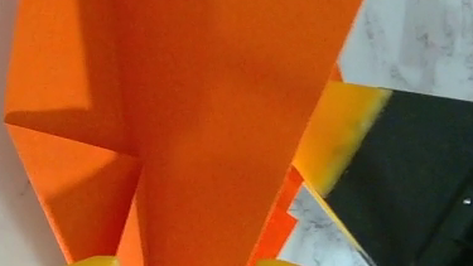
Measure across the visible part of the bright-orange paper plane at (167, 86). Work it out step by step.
Physical size ≈ 6.5 cm
Opposite edges: (15, 32), (300, 134)
Apparent size = √((300 - 15)² + (134 - 32)²) = 303 px
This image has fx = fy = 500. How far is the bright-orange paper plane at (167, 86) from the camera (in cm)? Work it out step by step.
Distance from the camera = focal length × physical size / apparent size = 500 × 6.5 / 303 = 10.7 cm
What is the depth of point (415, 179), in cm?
13.7
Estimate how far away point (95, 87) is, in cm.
12.0
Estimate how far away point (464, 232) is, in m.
0.144
